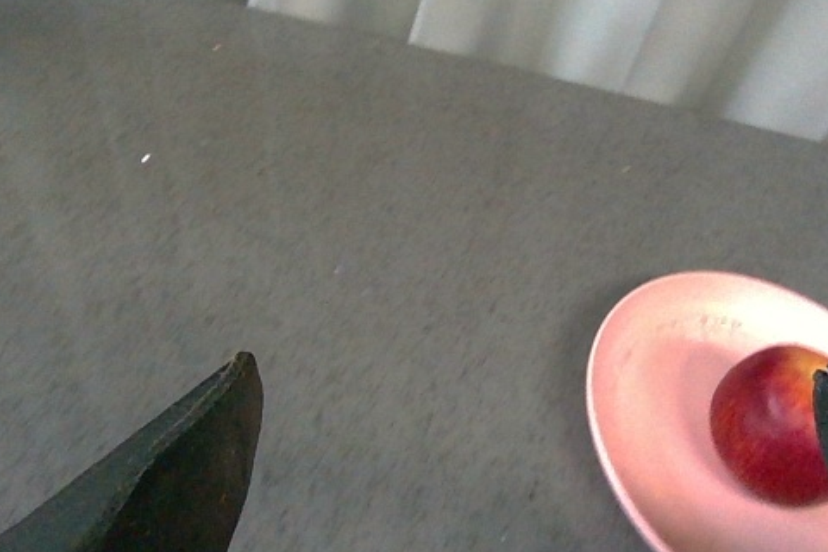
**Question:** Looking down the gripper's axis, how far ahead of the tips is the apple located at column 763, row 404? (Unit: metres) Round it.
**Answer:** 0.18 metres.

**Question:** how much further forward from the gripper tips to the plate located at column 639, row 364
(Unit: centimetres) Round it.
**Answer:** 25 centimetres.

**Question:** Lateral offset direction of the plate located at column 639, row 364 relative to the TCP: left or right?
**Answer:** Right.

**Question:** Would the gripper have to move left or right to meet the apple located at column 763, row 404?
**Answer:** Right.

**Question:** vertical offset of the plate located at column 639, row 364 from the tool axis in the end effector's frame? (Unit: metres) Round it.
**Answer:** Down by 0.21 metres.

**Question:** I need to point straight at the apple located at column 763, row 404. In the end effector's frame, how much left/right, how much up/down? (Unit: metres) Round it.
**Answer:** Right by 0.14 metres and down by 0.18 metres.

